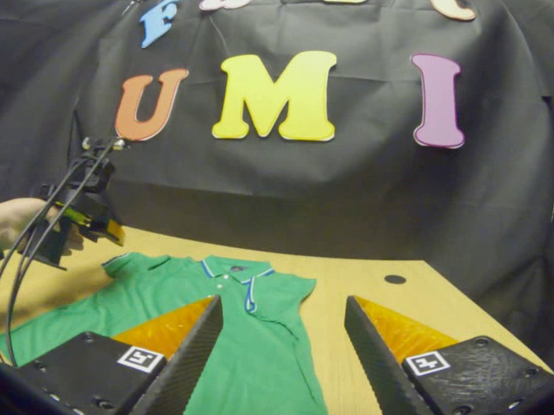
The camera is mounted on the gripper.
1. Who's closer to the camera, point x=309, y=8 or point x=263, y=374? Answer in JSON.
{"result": "point x=263, y=374"}
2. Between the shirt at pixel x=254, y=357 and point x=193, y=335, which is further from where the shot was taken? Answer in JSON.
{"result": "shirt at pixel x=254, y=357"}
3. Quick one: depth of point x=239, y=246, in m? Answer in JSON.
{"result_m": 0.735}
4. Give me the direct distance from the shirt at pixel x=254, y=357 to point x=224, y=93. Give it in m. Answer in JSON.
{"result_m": 0.757}
